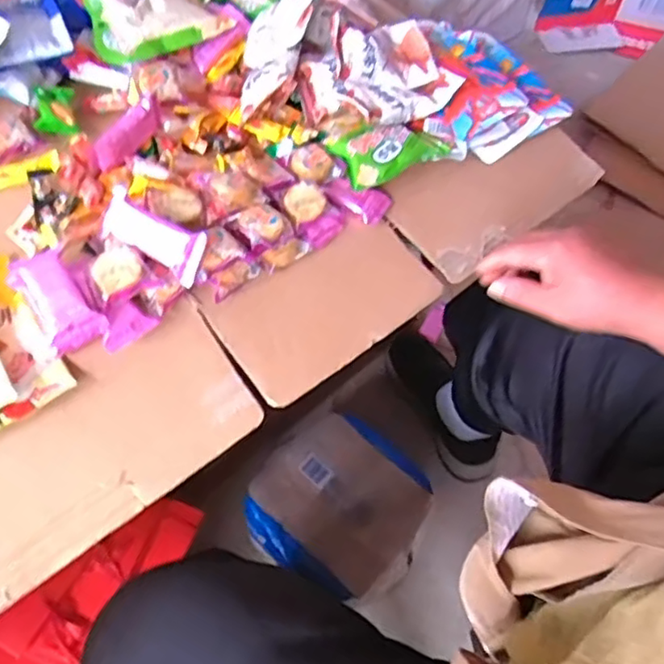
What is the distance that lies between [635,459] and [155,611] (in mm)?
396

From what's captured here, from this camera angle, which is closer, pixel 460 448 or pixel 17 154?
pixel 17 154

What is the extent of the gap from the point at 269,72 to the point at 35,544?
506 millimetres

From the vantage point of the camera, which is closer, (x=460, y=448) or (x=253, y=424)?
(x=253, y=424)

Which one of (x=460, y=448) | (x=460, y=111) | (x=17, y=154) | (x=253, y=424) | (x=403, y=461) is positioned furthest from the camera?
(x=460, y=448)

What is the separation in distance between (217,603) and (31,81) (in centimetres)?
54.5

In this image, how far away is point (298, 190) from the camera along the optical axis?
58.5 cm

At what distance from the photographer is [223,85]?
679 millimetres

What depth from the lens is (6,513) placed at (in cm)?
45.6

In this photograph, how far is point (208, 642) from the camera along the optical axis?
0.413m

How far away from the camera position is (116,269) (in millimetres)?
503

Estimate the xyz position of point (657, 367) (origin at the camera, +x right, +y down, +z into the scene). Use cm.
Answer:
(26.3, 2.8, 50.5)

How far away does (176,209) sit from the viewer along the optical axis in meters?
0.549

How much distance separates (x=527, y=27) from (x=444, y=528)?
4.231ft

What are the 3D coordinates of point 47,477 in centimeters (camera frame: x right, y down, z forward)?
(-21.5, 10.9, 47.2)

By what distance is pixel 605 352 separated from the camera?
52.7 centimetres

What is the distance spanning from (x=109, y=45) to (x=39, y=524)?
19.15 inches

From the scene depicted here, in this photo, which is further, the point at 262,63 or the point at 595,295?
the point at 262,63

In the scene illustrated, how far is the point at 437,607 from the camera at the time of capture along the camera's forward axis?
0.914 metres

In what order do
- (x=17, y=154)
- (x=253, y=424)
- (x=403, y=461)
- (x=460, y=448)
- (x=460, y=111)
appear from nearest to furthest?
1. (x=253, y=424)
2. (x=17, y=154)
3. (x=460, y=111)
4. (x=403, y=461)
5. (x=460, y=448)

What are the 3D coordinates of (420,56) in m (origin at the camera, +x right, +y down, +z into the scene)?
(0.099, -0.309, 0.673)

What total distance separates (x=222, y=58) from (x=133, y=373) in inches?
16.05

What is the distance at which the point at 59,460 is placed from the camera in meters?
0.477
